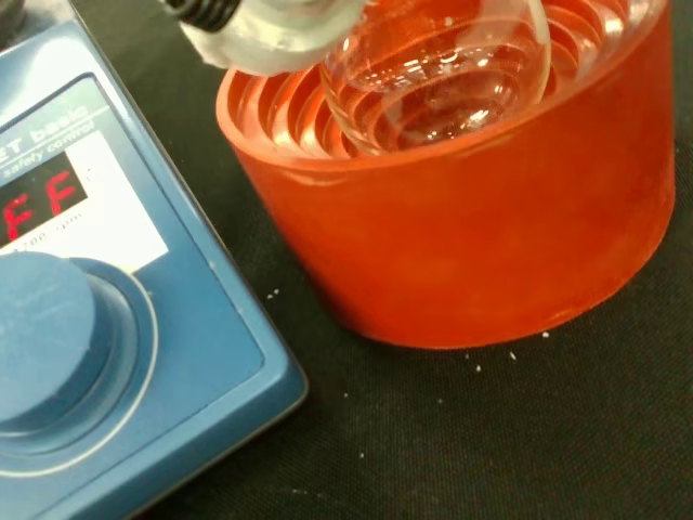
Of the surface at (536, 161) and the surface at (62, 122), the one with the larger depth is the surface at (62, 122).
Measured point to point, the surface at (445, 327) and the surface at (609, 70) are 6 cm apart.
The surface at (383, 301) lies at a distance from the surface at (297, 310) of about 3 cm.
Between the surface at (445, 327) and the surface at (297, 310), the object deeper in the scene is the surface at (297, 310).
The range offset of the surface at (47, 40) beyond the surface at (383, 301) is 4 cm.
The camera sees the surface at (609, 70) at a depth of 11 cm.
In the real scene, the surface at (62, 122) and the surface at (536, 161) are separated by 11 cm, point to point.
